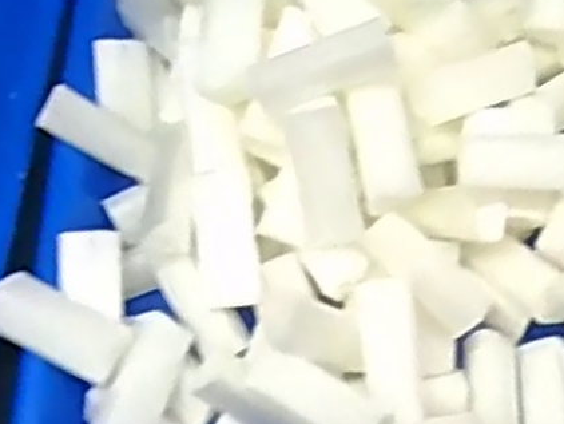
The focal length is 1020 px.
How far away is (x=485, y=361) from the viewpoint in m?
0.346

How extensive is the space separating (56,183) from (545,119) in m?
0.176

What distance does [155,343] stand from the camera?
34.7 cm

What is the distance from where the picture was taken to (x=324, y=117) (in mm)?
317

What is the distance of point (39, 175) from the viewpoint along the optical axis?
0.375 m

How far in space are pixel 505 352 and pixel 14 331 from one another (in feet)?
0.537

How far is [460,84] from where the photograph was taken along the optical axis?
1.137 ft

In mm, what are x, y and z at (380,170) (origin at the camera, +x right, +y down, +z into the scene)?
(31, -13, 322)

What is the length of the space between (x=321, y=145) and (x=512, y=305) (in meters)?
0.088

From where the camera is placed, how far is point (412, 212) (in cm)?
33.4

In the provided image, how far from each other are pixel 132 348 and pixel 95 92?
0.338ft

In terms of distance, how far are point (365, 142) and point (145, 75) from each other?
0.109m

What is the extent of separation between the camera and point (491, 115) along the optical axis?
0.350m

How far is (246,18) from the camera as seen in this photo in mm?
345

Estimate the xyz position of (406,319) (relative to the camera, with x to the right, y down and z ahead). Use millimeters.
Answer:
(40, 34, 325)

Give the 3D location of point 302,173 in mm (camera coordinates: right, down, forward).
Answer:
(7, -12, 324)

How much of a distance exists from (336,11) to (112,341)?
5.19 inches

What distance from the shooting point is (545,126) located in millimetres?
351
